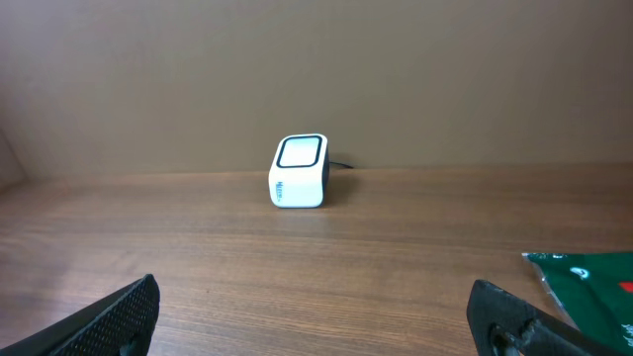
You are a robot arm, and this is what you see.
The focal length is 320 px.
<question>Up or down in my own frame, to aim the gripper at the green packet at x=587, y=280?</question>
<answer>down</answer>
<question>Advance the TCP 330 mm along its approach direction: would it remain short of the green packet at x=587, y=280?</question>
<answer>no</answer>
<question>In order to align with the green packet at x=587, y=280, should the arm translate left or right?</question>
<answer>right</answer>
